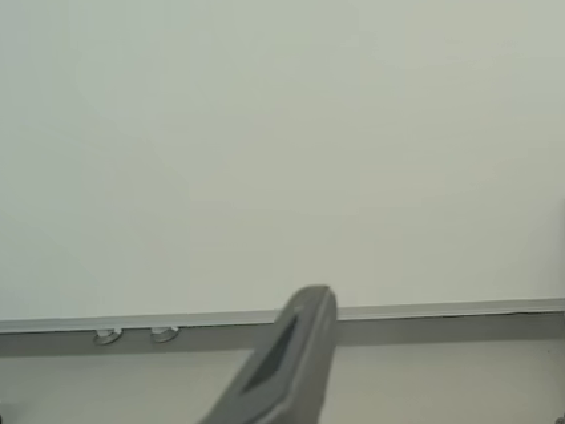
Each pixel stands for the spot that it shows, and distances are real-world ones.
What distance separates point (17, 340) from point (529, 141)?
~0.809 m
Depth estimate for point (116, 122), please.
~0.800 m
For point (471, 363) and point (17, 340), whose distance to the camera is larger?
point (17, 340)
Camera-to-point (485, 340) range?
~0.833 m
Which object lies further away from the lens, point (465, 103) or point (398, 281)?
point (398, 281)
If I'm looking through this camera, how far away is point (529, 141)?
~0.678 m
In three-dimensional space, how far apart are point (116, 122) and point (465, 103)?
~0.390 m
